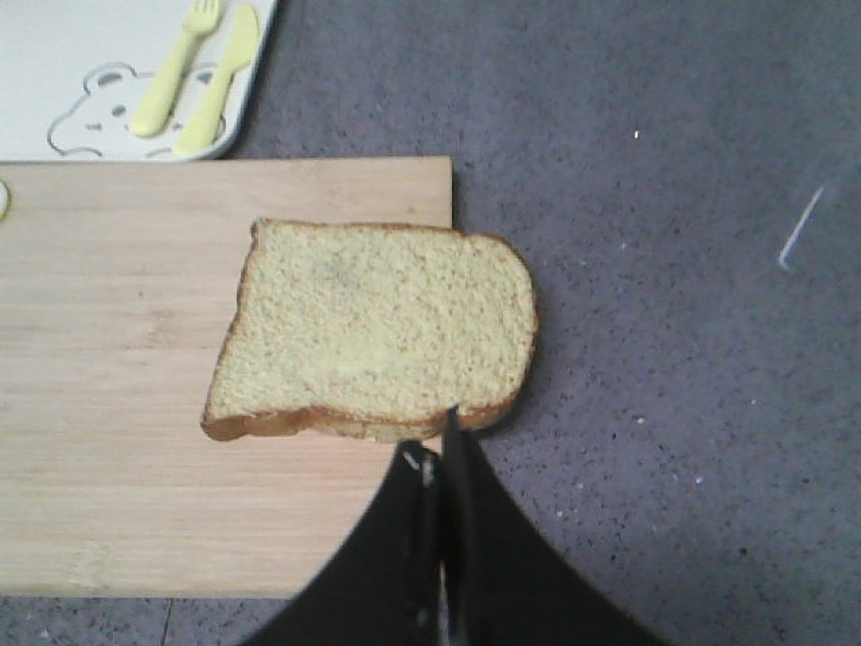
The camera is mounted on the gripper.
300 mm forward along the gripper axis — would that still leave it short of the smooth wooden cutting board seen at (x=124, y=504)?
no
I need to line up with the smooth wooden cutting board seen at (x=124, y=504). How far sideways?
Should be 13.0 cm to the left.
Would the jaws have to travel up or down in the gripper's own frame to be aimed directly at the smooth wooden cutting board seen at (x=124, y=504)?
Go down.
